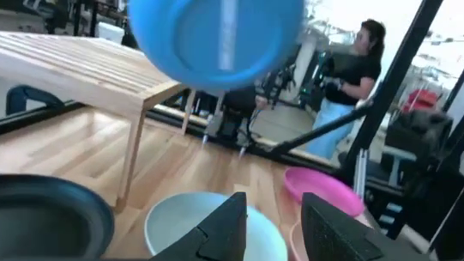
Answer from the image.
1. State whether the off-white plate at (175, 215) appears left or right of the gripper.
left
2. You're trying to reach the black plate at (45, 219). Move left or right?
left
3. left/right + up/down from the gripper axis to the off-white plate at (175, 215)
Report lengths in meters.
left by 0.124 meters, down by 0.165 meters
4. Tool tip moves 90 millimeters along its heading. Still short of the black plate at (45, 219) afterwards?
yes
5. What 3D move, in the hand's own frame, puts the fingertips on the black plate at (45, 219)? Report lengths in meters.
left by 0.257 meters, down by 0.126 meters, forward by 0.185 meters
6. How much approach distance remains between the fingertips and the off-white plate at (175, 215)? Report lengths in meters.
0.256 meters
